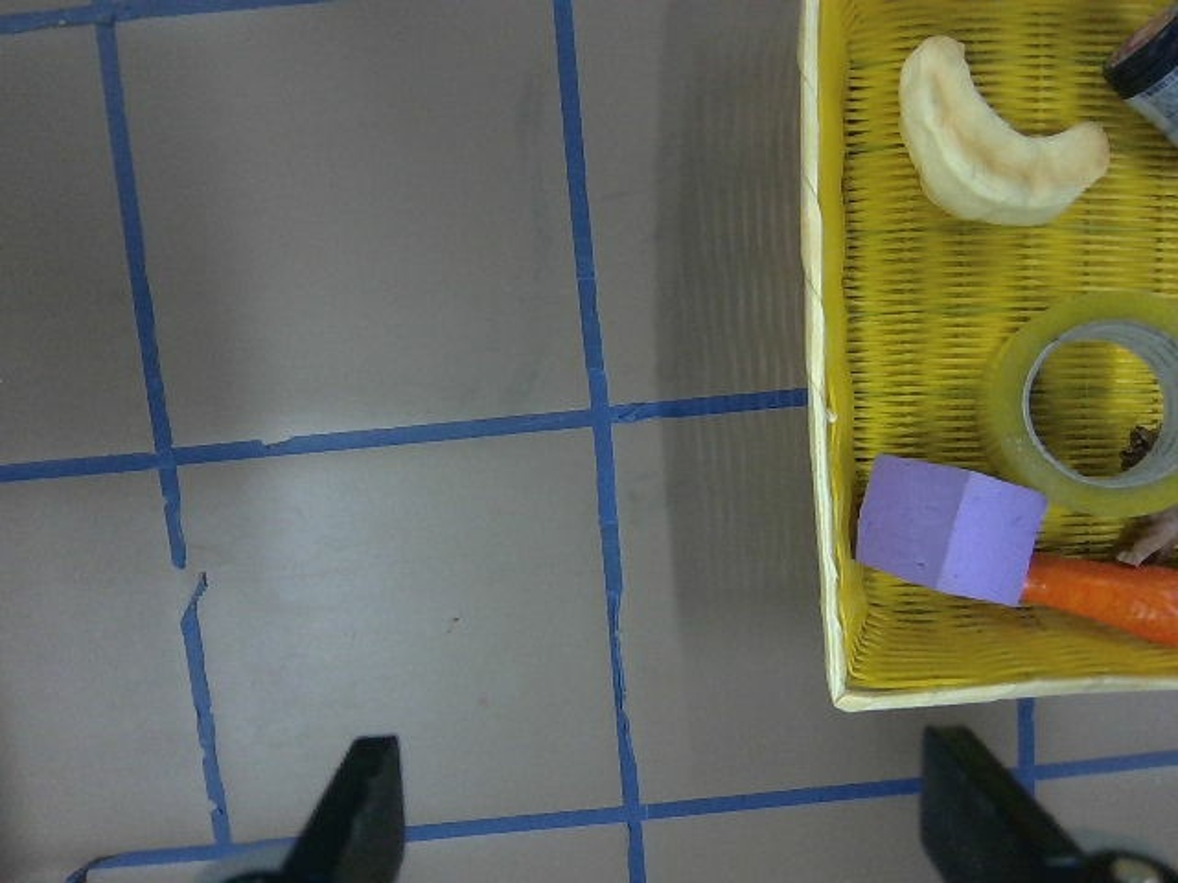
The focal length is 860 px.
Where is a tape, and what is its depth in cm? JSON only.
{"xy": [1138, 322], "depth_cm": 41.5}
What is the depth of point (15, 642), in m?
0.490
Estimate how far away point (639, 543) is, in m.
0.489
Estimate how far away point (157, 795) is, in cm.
50.3
